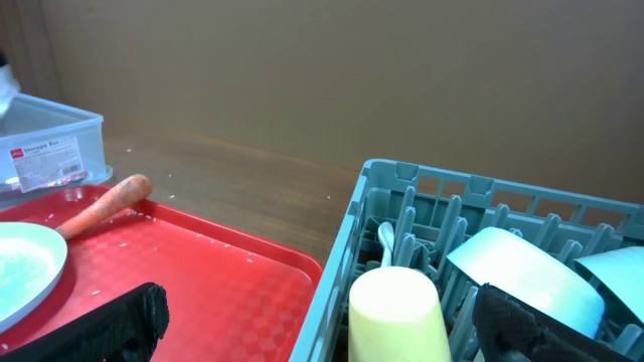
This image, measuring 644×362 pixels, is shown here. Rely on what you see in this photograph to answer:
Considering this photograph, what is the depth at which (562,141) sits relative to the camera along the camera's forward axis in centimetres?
50.8

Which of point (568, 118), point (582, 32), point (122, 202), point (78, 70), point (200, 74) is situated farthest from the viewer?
point (78, 70)

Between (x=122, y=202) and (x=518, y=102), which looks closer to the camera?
(x=122, y=202)

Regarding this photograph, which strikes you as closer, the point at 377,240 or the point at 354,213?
the point at 354,213

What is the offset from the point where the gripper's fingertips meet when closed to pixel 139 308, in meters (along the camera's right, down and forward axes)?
(-0.045, -0.003, -0.014)

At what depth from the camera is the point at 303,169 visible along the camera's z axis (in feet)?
2.07

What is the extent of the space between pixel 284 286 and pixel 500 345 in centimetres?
29.0

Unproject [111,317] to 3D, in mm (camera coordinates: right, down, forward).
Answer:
(-46, 30, 71)

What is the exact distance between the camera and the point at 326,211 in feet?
1.64

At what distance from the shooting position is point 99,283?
1.078ft

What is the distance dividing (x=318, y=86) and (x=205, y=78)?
0.25 meters

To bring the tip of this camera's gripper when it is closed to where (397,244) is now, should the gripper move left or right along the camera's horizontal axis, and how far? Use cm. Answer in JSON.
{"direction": "right", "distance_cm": 8.9}

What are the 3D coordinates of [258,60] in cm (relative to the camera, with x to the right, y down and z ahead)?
(-11.7, -22.9, 62.7)

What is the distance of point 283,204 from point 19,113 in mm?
514

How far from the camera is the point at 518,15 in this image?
0.47 m

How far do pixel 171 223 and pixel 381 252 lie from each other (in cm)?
27.6

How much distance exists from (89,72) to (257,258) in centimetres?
72.1

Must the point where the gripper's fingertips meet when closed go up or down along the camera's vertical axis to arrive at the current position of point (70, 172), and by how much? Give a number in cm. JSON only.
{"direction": "up", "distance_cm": 4.5}

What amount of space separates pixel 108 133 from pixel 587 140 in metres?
0.91

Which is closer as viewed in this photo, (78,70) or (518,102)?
(518,102)

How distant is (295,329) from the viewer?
0.30 meters

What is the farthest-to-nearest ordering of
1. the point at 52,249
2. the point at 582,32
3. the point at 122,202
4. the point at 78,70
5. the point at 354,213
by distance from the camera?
1. the point at 78,70
2. the point at 582,32
3. the point at 122,202
4. the point at 52,249
5. the point at 354,213

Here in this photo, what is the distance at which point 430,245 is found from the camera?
0.42 meters

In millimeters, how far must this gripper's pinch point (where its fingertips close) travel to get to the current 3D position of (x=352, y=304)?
128

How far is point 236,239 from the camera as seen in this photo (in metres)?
0.40

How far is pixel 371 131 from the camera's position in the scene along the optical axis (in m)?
0.61

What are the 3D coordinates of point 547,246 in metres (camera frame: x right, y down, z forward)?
(0.272, 0.080, 0.385)
